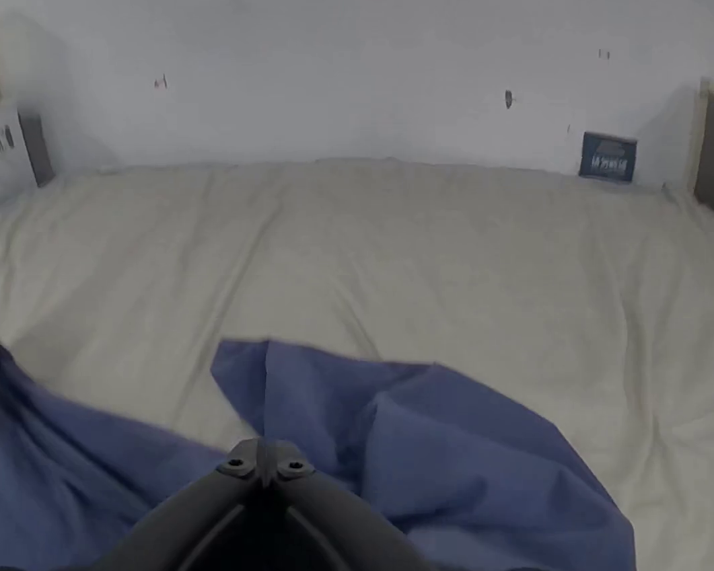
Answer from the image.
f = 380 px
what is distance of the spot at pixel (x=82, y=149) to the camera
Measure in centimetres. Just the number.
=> 108.8
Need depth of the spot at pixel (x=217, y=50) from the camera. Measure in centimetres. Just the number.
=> 88.2
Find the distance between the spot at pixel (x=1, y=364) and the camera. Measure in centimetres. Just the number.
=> 23.0
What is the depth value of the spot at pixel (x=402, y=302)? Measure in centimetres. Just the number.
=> 40.7
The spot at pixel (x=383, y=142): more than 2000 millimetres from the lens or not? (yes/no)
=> No.
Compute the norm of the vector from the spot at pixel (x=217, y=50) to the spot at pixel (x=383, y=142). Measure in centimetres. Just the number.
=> 53.0
